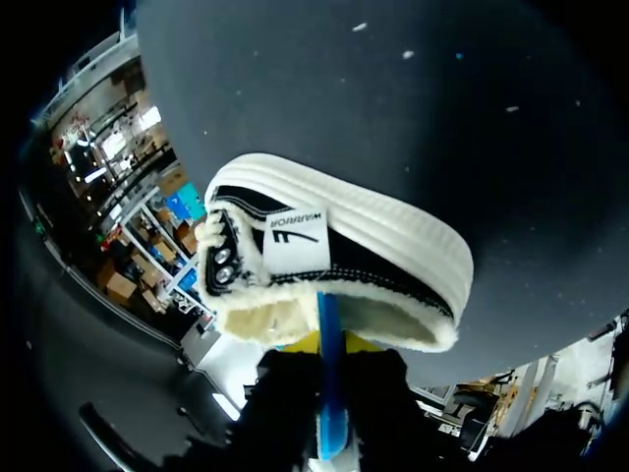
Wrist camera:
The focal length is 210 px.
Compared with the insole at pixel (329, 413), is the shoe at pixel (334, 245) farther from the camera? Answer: yep
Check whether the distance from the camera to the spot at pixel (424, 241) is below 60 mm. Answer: nope
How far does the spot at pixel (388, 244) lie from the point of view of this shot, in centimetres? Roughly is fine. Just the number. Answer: 10
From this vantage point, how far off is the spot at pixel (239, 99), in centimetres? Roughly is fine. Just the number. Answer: 11
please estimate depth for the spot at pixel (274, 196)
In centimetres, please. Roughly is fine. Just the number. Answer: 12
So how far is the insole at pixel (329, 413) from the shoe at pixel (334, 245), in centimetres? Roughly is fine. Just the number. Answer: 8
